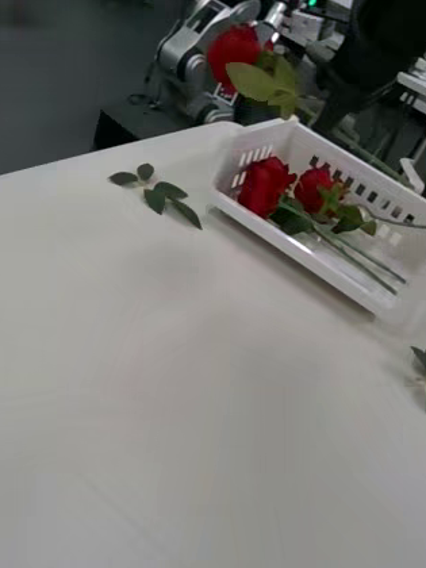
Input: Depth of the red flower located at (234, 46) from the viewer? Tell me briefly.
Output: Around 67.7 cm.
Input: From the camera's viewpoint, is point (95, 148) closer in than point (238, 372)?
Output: no
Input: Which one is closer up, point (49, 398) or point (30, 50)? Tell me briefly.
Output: The closer one is point (49, 398).
